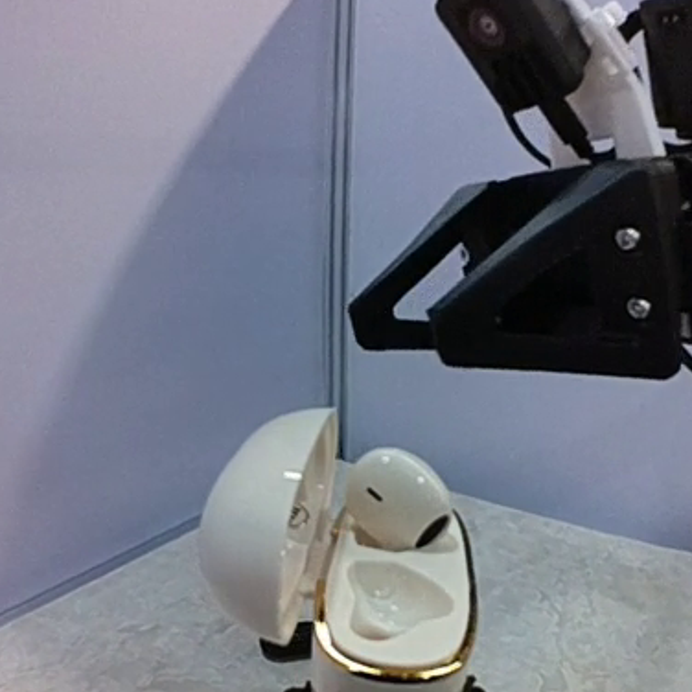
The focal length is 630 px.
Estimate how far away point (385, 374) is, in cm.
106.1
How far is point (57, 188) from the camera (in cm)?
59.5
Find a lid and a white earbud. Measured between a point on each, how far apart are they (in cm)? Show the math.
Lid: at (265, 516), depth ≈ 8.5 cm
White earbud: at (400, 503), depth ≈ 9.7 cm
Gap in the image plane ≈ 1.9 cm
Depth gap = 9.7 - 8.5 = 1.2 cm
Straight-line distance = √(gap in the image plane² + depth gap²) = √(1.9² + 1.2²) = 2.2 cm
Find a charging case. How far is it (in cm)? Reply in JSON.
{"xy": [392, 611], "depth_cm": 8.4}
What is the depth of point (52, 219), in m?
0.599
